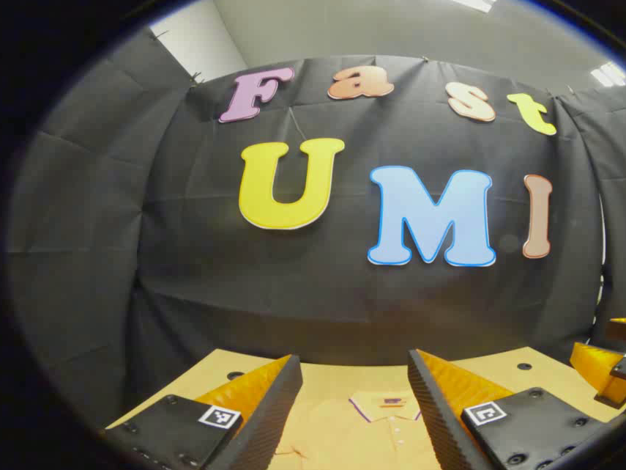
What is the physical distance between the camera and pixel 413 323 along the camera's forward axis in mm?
592

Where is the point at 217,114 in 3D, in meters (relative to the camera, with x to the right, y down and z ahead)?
(-0.450, -0.606, 0.858)

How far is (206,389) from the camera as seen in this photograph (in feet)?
1.40

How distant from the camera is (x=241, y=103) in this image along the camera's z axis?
84.9cm

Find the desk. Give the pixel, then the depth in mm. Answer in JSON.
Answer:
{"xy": [325, 378], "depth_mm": 536}

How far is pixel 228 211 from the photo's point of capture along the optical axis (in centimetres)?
74.7

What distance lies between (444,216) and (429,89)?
62.2cm

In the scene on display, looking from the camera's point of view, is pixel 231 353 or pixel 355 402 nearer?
pixel 355 402

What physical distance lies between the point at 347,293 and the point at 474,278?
0.40 m

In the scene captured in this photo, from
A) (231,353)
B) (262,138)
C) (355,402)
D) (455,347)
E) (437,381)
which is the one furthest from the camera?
(262,138)

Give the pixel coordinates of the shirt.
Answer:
(361,451)

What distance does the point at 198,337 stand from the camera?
2.306 feet

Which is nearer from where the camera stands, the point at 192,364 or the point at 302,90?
the point at 192,364

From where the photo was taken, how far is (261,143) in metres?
0.78

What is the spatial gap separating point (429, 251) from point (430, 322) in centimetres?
24.8

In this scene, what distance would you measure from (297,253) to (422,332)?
461 mm

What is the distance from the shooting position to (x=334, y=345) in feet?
2.04

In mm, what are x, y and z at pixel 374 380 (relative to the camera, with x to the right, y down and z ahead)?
(153, 455, 514)

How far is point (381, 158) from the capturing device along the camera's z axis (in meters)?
0.68
